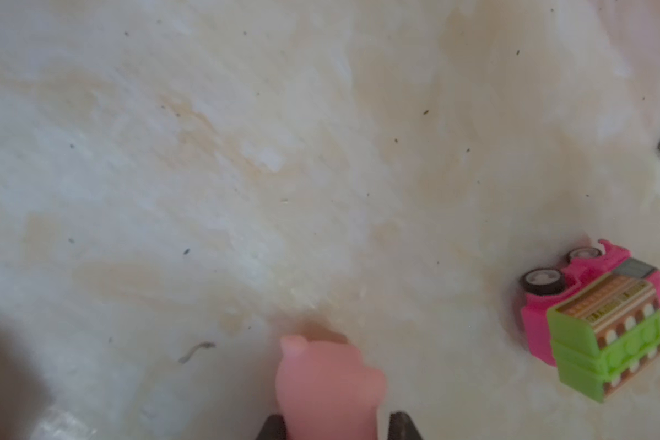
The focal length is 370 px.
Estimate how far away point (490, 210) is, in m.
0.128
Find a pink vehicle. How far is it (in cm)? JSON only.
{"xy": [597, 321], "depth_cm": 10.4}
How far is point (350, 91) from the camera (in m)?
0.107
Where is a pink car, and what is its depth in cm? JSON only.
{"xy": [549, 284], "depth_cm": 12.5}
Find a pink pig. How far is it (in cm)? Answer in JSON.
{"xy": [329, 390], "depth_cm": 8.7}
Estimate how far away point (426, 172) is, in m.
0.118
